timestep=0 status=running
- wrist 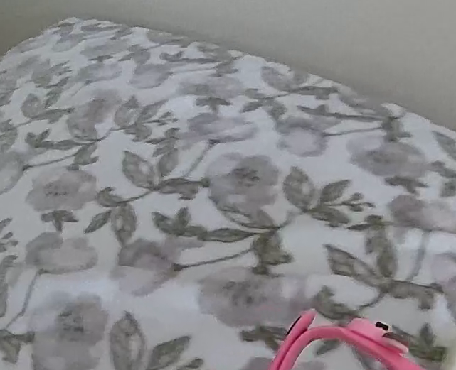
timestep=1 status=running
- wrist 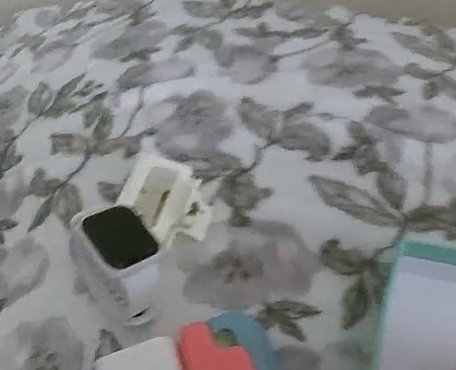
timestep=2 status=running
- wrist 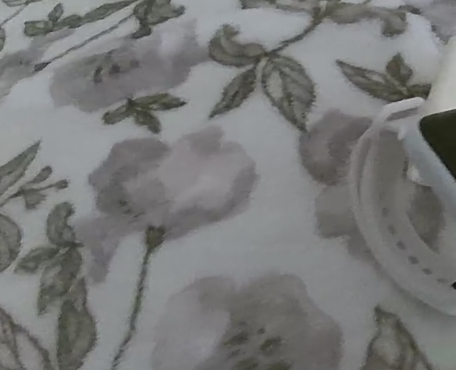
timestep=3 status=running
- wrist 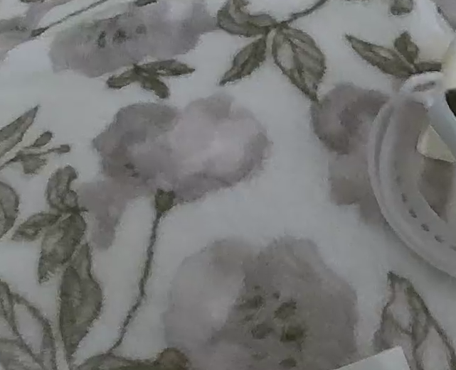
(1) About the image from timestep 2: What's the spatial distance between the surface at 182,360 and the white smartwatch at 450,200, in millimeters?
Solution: Taking depth into account, the surface at 182,360 and the white smartwatch at 450,200 are 97 mm apart.
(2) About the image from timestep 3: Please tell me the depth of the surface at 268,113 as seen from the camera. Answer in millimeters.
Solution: Looking through the camera, the surface at 268,113 is about 167 mm away.
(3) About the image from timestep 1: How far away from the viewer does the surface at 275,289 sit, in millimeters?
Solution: Measured from the camera, the surface at 275,289 is 227 mm away.
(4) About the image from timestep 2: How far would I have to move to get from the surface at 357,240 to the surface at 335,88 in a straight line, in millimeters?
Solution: The surface at 335,88 lies at a distance from the surface at 357,240 of about 67 mm.
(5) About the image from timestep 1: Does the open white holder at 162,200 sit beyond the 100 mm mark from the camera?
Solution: yes
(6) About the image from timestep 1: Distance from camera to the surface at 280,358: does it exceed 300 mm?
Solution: no
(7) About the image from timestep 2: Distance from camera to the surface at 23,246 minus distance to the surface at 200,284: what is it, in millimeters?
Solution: Taking the surface at 200,284 as the reference, the surface at 23,246 is farther away by 26 mm.
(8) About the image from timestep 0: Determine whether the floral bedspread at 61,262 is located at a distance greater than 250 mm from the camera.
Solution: yes
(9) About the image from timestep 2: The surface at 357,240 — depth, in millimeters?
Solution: The distance between the lens and the surface at 357,240 is 142 mm.
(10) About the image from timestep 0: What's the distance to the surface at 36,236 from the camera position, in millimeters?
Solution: The surface at 36,236 is at a depth of 353 mm.
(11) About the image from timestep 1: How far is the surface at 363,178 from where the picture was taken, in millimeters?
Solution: Relative to the camera, the surface at 363,178 sits at a depth of 261 mm.
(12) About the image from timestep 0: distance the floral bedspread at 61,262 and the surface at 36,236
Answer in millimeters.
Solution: The segment joining the floral bedspread at 61,262 and the surface at 36,236 has a length of 43 mm.
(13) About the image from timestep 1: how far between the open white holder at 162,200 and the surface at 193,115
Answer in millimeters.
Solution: Straight-line distance, the open white holder at 162,200 to the surface at 193,115: 92 mm.
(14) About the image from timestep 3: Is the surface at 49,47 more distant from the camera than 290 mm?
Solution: no
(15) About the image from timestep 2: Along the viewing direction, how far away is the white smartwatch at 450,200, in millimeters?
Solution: Measured from the camera, the white smartwatch at 450,200 is 96 mm away.
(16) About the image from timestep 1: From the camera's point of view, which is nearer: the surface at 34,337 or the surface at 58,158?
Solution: Looking at the surface at 34,337 and the surface at 58,158, the camera sits closer to the surface at 34,337.
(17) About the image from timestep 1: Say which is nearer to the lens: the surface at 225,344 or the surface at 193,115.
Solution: Of the surface at 225,344 and the surface at 193,115, nearest the camera position is the surface at 225,344.
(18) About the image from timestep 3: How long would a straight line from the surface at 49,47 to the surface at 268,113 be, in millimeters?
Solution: The actual distance between the surface at 49,47 and the surface at 268,113 is close to 121 mm.
